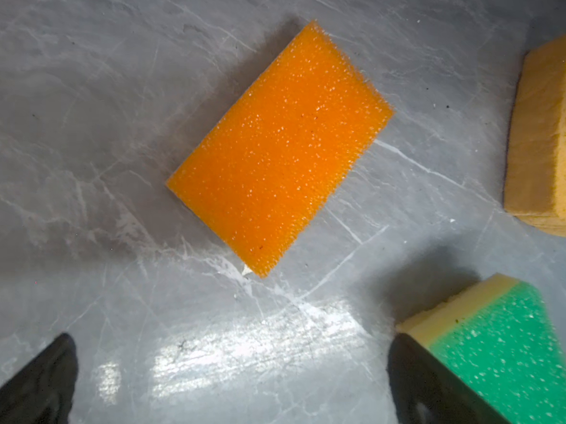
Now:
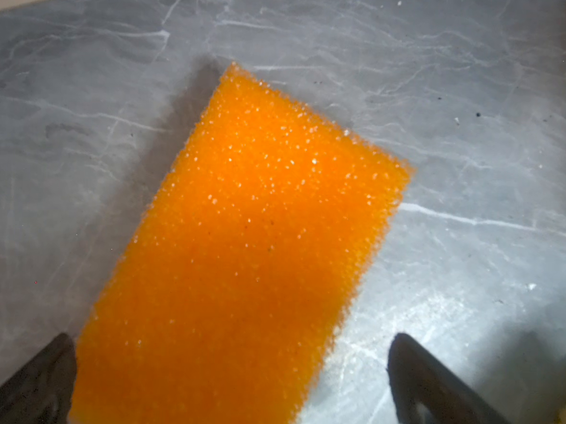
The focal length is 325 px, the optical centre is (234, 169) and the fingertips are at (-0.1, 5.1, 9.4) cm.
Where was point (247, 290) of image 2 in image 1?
[292, 149]
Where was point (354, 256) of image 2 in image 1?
[354, 148]
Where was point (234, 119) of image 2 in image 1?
[308, 52]
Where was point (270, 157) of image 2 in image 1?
[322, 81]
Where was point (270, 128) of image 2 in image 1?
[326, 65]
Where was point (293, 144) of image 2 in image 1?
[336, 78]
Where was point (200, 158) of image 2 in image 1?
[284, 69]
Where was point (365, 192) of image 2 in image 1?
[369, 116]
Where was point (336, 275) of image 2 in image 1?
[344, 159]
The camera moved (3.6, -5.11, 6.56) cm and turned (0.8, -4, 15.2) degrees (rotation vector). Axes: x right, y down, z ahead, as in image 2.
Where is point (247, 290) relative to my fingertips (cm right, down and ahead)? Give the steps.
Match in image 1: (292, 149)
Lens distortion: small
Corrected for the turn = (292, 149) rotated by (-0.8, 4, -15.2) degrees = (309, 136)
Parallax in y = 136 − 290 = -154 px
Pixels from centre = 136 − 169 = -33 px
Depth = (focal length × move down − pixels from centre × move ahead) / parallax = (325 × (-5.11) − (-33) × 6.56) / (-154) = (-1660.75 − (-216.48)) / (-154) = -1444.27 / (-154) = 9.4 cm
Right of the camera ≈ 0.4 cm
Down from the camera ≈ 3.3 cm
From the fingertips = (right, down, depth) − fingertips = (0.4, 3.3, 9.4) − (-0.1, 5.1, 9.4) = (0.5, -1.8, 0.0) cm
Would closing now pinch that exact spot? maybe
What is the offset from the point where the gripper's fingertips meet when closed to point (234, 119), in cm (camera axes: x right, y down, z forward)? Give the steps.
Match in image 1: (308, 52)
Lens distortion: small, but non-square pixels can throw off triangulation
Depth ≈ 10.5 cm
Right of the camera = (x − centre x) × depth / focal length = (234 − 234) × 10.5 / 325 = 0.0 cm
Down from the camera = (y − centre y) × depth / focal length = (119 − 169) × 10.5 / 325 = -1.6 cm
From the fingertips = (right, down, depth) − fingertips = (0.0, -1.6, 10.5) − (-0.1, 5.1, 9.4) = (0.1, -6.7, 1.1) cm
Would closing now pinch that exact spot? no
